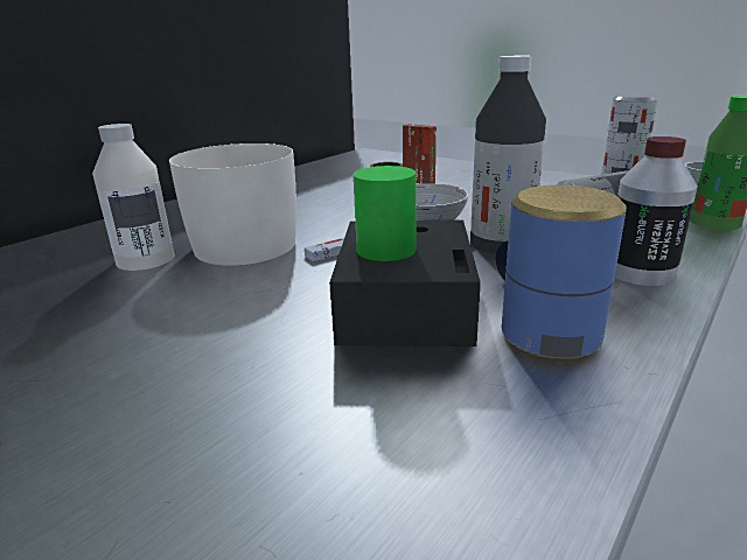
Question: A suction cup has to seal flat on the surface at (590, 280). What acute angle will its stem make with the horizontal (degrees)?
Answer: Approximately 0°

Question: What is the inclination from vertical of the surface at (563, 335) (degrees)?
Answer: Approximately 0°

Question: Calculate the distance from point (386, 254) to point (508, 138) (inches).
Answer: Approximately 7.6 inches

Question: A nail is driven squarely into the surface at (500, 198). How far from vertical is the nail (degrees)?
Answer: Approximately 90°

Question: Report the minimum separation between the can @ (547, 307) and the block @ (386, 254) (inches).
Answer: Approximately 0.8 inches

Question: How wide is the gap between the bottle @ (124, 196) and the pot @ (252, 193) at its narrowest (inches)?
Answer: Approximately 0.5 inches

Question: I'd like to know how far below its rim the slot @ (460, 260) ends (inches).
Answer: Approximately 0.4 inches

